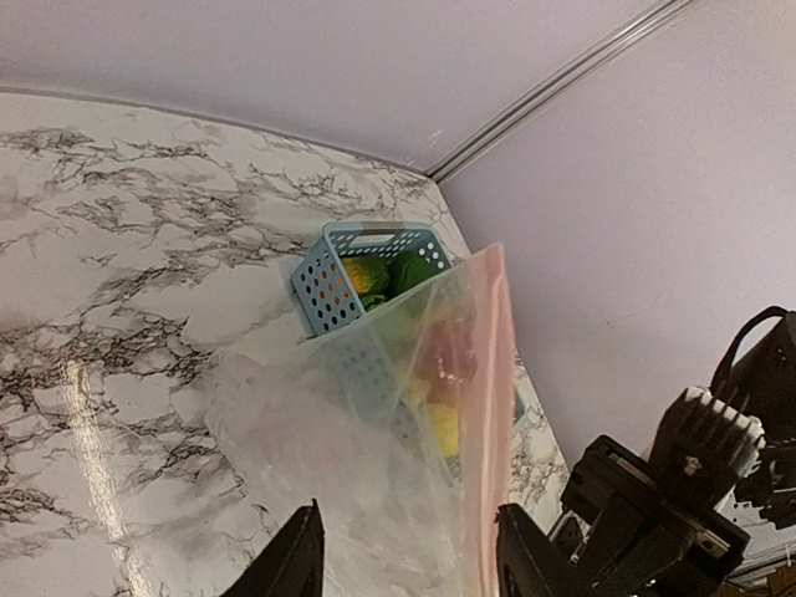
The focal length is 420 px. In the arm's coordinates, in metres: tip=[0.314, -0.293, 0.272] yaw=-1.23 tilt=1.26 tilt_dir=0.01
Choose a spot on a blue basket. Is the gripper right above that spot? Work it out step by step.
Blue basket: pixel (330, 301)
Going straight down, the gripper lands at: (160, 544)
Error right in the image ≈ 0.092 m
Error up in the image ≈ 0.252 m
Image right, in the arm's axes = (cos(yaw), sin(yaw)) = (cos(-1.23), sin(-1.23)) = (0.334, -0.942)
Image up, in the arm's axes = (-sin(yaw), cos(yaw)) = (0.942, 0.334)
Move = error right × image right + error up × image up = 0.092 × (0.334, -0.942) + 0.252 × (0.942, 0.334) = (0.268, -0.002) m
Goal = tip + move = (0.314, -0.293) + (0.268, -0.002) = (0.582, -0.295) m
Length of the move = √(0.268² + (-0.002)²) = 0.268 m
Lined up (within 0.02 m)? 0.268 ≥ 0.02, so no
